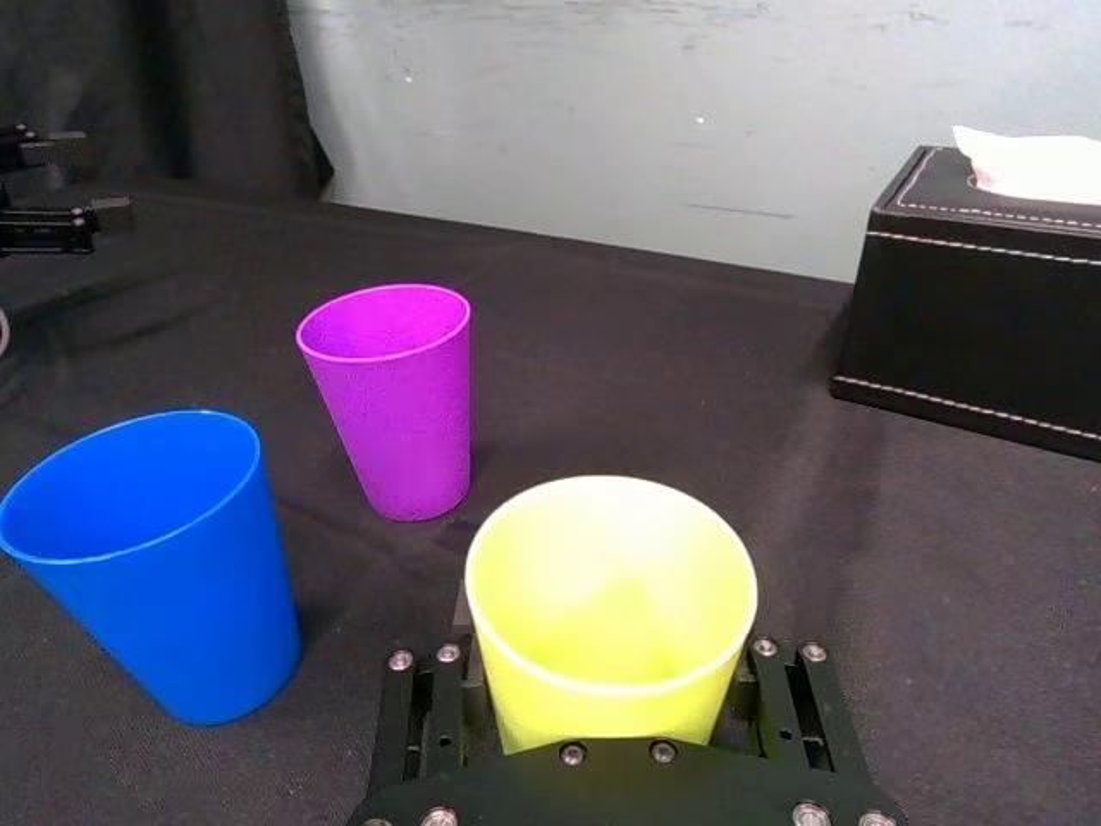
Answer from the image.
Input: Along whichever side is longest, how long is the purple cup at (406, 439)?
1. 3.0cm
2. 9.3cm
3. 1.7cm
4. 5.3cm
Output: 2. 9.3cm
Input: How wide should I open the fingers to get around the purple cup at (406, 439)?
1. 5.2cm
2. 1.5cm
3. 2.8cm
4. 0.8cm
Output: 1. 5.2cm
Input: If I'm looking through this camera, how far away is the white tissue at (1053, 167)?
1. 8.0cm
2. 28.9cm
3. 18.9cm
4. 12.3cm
Output: 2. 28.9cm
